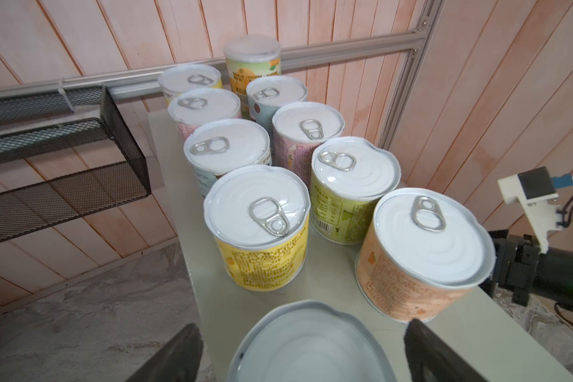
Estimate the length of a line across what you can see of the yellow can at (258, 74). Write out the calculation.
True size ≈ 7.1 cm
Edge pixels: (230, 81), (281, 70)
Size in pixels = sqrt((281 - 230)^2 + (81 - 70)^2) = 52 px
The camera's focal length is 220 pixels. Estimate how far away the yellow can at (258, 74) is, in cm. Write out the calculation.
Distance from the camera = focal length * true size / size in pixels = 220 * 7.1 / 52 = 30.0 cm
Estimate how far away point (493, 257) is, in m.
0.138
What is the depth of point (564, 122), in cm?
46.9
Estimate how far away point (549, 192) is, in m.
0.257
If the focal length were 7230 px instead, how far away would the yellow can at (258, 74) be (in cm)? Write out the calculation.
Distance from the camera = focal length * true size / size in pixels = 7230 * 7.1 / 52 = 987.2 cm
